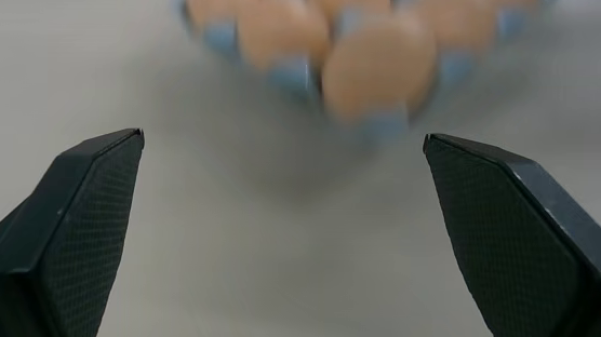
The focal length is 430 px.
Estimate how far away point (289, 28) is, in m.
0.184
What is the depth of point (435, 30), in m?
0.181
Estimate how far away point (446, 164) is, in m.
0.093
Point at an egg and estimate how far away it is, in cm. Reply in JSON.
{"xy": [381, 68], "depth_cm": 16.2}
